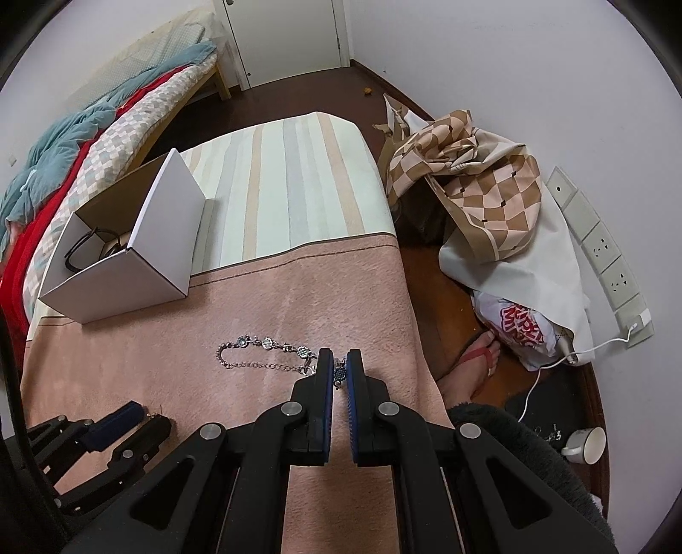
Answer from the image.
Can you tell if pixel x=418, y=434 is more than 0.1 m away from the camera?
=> no
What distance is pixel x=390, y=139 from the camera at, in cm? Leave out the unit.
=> 66.4
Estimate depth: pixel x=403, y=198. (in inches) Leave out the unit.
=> 23.3
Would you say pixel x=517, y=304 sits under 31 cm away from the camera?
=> no
